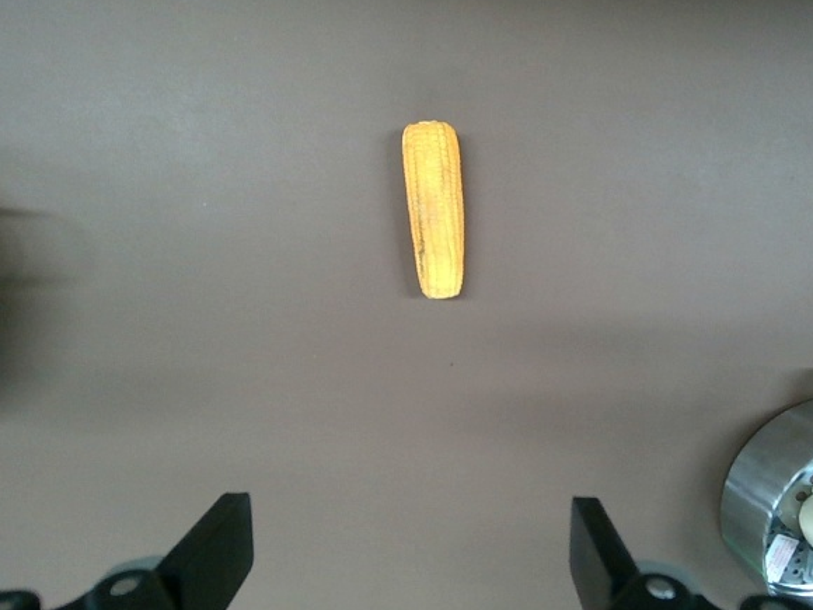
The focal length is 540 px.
(1) fingers to the corn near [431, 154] how far
[a] 3.2 in
[b] 6.6 in
[c] 28.8 in
[d] 13.8 in
Solution: d
